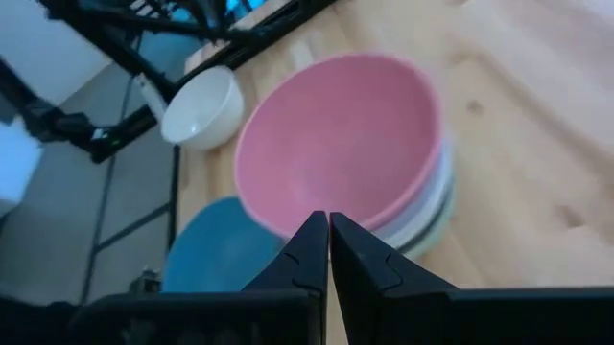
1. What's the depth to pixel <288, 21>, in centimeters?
about 60.2 centimeters
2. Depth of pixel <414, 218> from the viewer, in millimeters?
about 198 millimeters
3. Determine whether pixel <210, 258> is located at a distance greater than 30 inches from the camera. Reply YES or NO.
NO
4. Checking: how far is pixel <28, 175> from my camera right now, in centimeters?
about 311.7 centimeters
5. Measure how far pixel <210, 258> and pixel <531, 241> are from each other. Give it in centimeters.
about 33.5 centimeters
